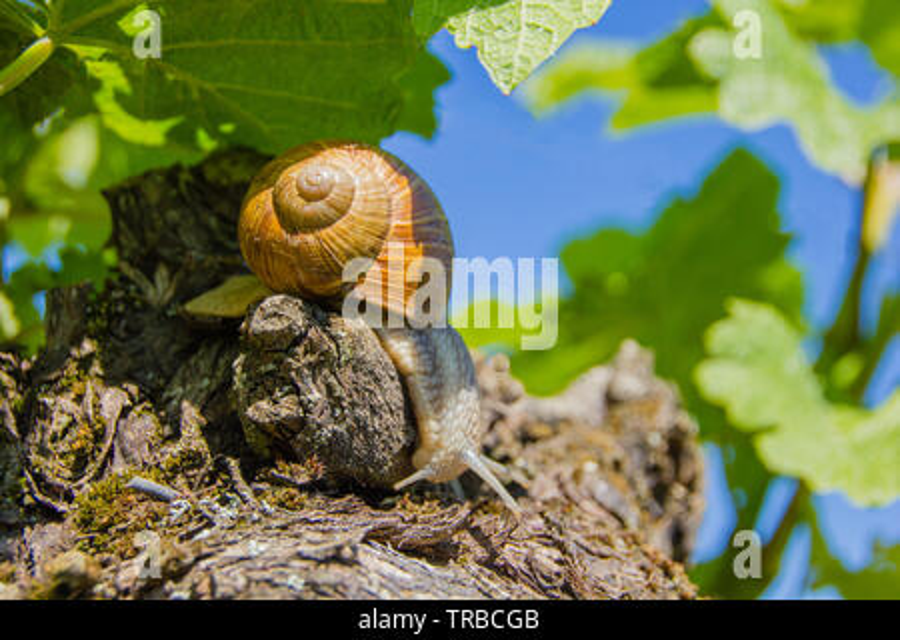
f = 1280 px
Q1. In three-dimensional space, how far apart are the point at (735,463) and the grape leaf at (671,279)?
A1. ~5.4 centimeters

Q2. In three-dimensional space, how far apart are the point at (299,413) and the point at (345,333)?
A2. ~1.6 centimeters

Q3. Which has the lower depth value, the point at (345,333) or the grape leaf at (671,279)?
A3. the point at (345,333)

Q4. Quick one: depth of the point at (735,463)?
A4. ~33.7 centimeters

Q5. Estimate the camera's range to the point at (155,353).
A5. ~24.3 centimeters

